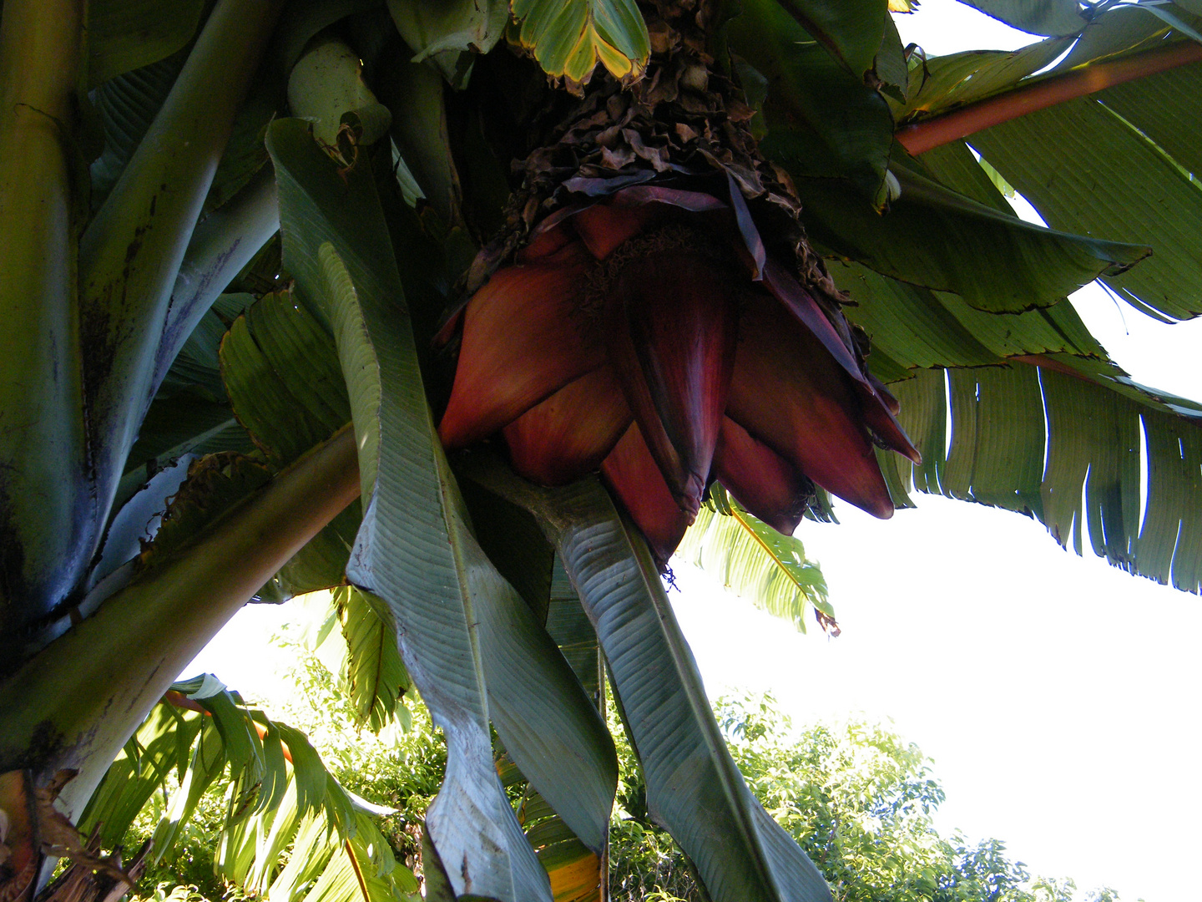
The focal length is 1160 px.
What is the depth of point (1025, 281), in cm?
124.7
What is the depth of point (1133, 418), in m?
1.871
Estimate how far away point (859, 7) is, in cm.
112.9
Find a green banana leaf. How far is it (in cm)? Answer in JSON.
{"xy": [959, 245], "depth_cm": 127.8}
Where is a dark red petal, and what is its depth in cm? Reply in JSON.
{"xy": [676, 358], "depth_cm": 98.4}
